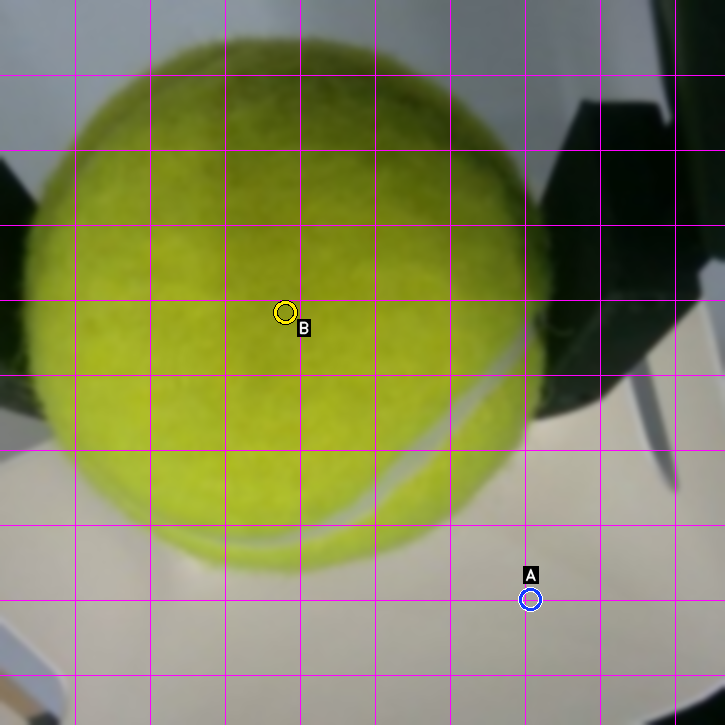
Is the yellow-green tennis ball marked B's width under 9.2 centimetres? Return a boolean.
true
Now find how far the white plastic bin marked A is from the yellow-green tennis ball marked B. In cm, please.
roughly 24.1 centimetres
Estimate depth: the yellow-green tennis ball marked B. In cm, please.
Its depth is about 7.0 centimetres.
